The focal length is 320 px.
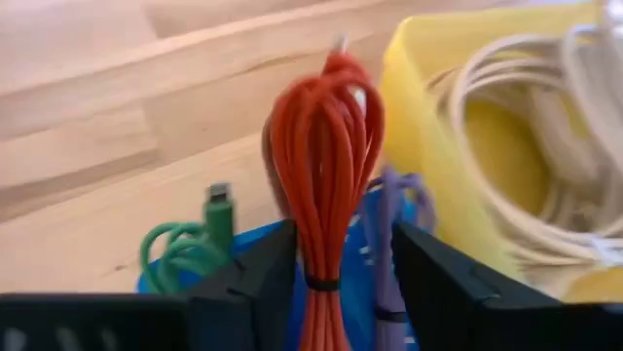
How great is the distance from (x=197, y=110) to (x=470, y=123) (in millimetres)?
194

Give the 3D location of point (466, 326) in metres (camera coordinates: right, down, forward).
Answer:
(0.030, 0.029, 0.061)

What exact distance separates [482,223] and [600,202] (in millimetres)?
92

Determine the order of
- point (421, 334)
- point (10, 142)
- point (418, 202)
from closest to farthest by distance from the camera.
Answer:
point (421, 334) → point (418, 202) → point (10, 142)

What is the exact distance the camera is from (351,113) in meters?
0.094

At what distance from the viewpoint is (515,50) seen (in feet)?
0.637

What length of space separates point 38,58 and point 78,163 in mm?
80

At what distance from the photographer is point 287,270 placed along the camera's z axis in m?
0.085

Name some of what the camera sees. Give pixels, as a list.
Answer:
- coiled red USB cable (326, 167)

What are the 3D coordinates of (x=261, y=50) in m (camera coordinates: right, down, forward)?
(-0.039, -0.095, 0.232)

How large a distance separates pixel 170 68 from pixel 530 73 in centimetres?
23.7

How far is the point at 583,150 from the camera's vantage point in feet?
0.622

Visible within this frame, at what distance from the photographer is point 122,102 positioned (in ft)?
0.645

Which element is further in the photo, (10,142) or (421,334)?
(10,142)

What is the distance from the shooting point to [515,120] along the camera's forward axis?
0.238 m

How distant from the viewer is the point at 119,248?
0.165 metres

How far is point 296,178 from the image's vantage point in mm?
95

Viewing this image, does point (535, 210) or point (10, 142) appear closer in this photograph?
point (10, 142)
